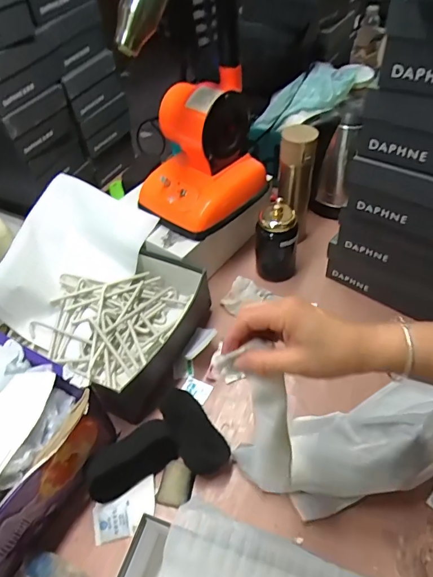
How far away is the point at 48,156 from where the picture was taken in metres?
0.880

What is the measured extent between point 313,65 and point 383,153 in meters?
0.459

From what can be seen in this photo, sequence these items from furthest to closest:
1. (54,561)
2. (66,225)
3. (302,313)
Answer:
(66,225)
(54,561)
(302,313)

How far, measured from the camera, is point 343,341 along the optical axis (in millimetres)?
348

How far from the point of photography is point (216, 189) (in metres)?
0.740

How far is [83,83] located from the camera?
0.923m

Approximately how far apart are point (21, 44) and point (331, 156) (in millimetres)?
633

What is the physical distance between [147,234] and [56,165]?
31.5cm

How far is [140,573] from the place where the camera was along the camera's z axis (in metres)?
0.494

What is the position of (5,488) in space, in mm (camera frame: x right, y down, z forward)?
(-224, 213, 442)

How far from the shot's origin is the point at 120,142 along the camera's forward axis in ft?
3.639

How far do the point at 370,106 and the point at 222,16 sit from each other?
0.300 m

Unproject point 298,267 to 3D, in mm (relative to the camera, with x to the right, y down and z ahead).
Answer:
(162, -42, 822)

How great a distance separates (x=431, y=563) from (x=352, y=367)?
32.4cm

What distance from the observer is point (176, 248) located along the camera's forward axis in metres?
0.732

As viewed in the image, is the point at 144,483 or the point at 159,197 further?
the point at 159,197

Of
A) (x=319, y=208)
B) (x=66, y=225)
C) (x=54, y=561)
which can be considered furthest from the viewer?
(x=319, y=208)

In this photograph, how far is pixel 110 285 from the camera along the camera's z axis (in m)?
0.765

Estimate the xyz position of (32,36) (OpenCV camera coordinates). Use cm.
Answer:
(-33.8, -46.3, 76.3)

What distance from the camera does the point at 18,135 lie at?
77.6 cm

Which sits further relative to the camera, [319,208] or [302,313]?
[319,208]

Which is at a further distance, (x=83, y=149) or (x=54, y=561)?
(x=83, y=149)

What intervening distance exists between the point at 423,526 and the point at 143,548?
34.9 cm
